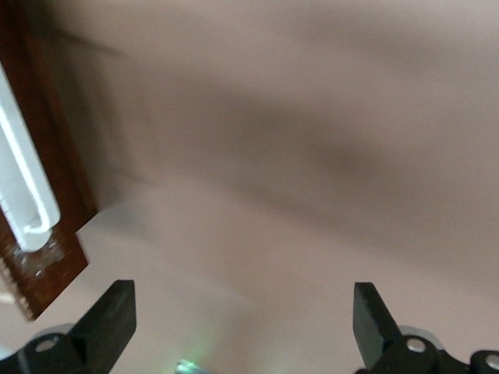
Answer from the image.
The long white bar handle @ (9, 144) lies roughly 27.7 cm from the fingertips.
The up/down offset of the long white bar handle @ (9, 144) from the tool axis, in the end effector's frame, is 2.9 cm up.
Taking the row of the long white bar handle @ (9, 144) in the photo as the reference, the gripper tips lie below it.
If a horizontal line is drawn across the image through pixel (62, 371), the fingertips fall above it.
